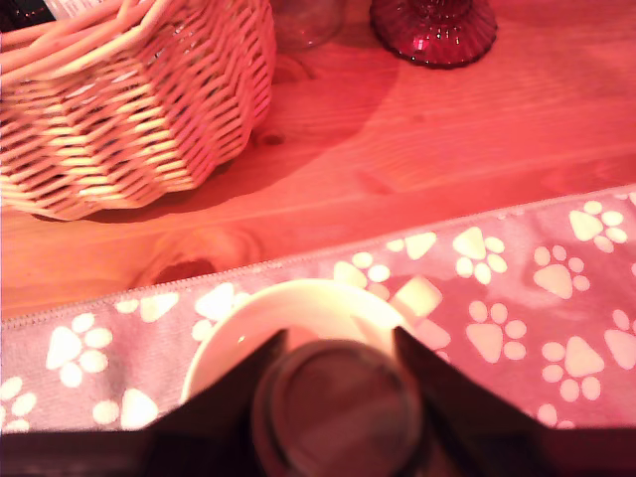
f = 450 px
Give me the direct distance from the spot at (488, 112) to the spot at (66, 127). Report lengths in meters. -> roughly 0.247 m
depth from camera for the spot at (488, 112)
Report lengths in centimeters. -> roughly 29.8 cm
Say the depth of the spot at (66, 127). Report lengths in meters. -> roughly 0.167 m
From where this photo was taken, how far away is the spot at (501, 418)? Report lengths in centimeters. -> roughly 7.8 cm
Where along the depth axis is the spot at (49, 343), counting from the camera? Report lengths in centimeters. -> roughly 21.3 cm
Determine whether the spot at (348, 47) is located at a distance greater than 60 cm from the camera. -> no
